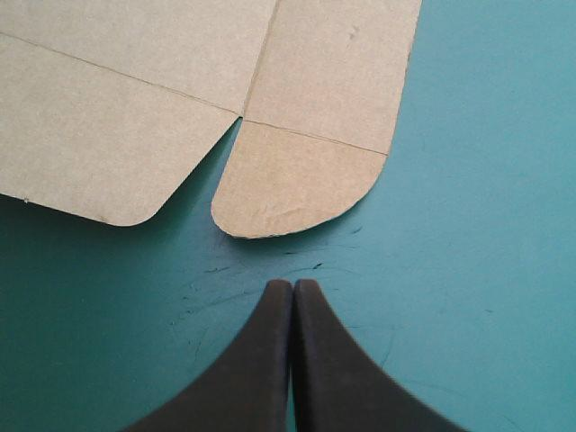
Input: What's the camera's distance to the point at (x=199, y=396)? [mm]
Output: 68 millimeters
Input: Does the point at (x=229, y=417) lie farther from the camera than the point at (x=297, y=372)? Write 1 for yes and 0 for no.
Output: 0
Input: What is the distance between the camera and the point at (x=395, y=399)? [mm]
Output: 68 millimeters
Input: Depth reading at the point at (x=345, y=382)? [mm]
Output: 73 millimeters
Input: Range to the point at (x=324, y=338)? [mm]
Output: 88 millimeters
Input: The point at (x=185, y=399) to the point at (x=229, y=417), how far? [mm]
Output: 9 millimeters
